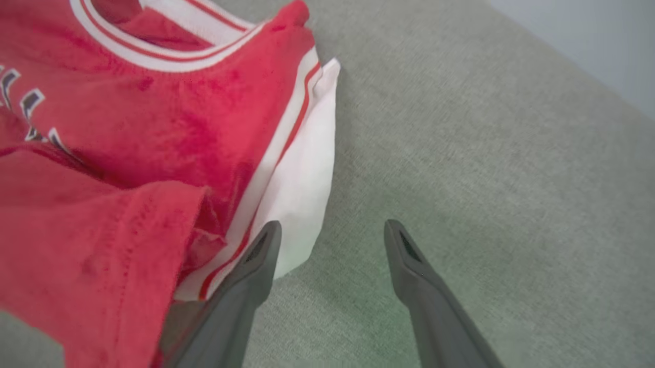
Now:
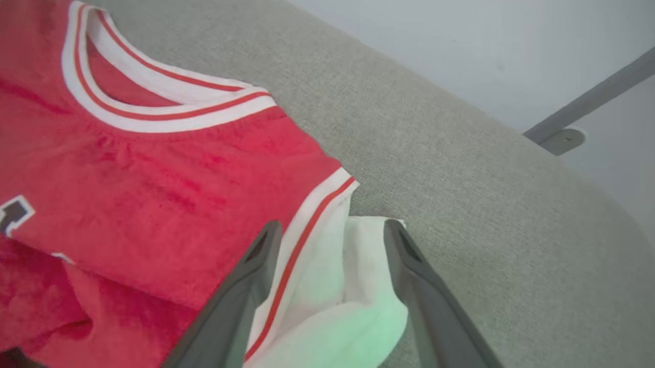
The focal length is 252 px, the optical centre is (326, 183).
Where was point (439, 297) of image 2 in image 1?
on the gripper
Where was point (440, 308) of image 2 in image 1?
on the gripper
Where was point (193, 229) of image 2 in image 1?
hidden
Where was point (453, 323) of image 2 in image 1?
on the gripper
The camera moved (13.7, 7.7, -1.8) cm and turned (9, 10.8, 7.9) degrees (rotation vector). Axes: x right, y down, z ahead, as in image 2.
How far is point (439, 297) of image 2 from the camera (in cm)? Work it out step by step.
Same point in image 1: it moves with the camera, so can't triangulate
Estimated depth: about 6.9 cm
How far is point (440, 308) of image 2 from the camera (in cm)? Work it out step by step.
Same point in image 1: it moves with the camera, so can't triangulate
Estimated depth: about 6.6 cm
